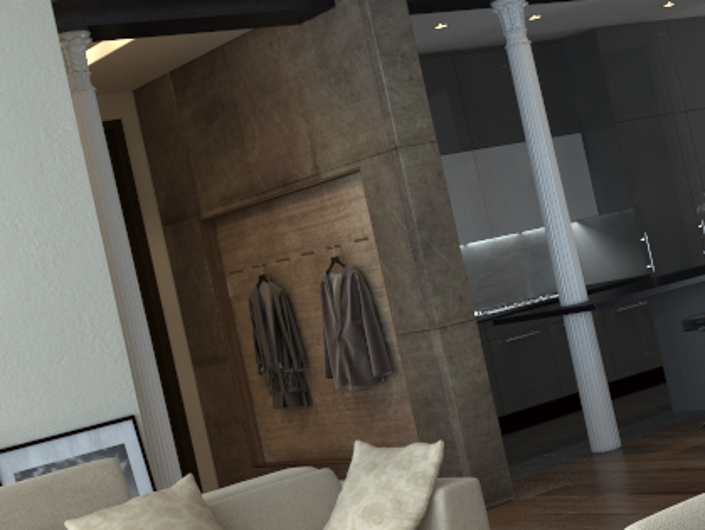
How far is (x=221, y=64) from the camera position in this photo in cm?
951

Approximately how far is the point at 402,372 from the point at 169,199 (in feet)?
8.47

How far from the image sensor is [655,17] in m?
12.4

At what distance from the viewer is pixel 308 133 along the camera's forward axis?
28.9ft

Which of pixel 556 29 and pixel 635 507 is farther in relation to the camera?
pixel 556 29

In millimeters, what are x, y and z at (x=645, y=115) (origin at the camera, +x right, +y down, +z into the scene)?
(2452, -1256, 12329)

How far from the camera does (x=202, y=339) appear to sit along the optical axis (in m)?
10.4

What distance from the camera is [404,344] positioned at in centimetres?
839

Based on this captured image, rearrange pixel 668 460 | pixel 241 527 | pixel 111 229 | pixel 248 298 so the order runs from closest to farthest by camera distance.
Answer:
pixel 241 527 → pixel 111 229 → pixel 668 460 → pixel 248 298

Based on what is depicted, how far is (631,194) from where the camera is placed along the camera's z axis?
39.8 feet

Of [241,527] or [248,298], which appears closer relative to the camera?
[241,527]

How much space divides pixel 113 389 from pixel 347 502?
1.94 meters

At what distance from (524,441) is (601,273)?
2534 mm

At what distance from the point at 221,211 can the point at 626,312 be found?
3784mm

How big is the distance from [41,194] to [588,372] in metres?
3.77

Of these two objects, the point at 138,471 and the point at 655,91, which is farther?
the point at 655,91

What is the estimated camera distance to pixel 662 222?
12281 mm

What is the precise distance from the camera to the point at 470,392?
26.8ft

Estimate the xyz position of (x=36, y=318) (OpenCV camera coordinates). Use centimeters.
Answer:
(-142, 24, 692)

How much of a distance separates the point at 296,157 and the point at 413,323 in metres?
1.36

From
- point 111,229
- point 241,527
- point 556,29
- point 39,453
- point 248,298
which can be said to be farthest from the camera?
point 556,29

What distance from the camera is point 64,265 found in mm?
7026

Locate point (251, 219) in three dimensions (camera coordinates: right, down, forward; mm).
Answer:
(-644, -295, 9747)
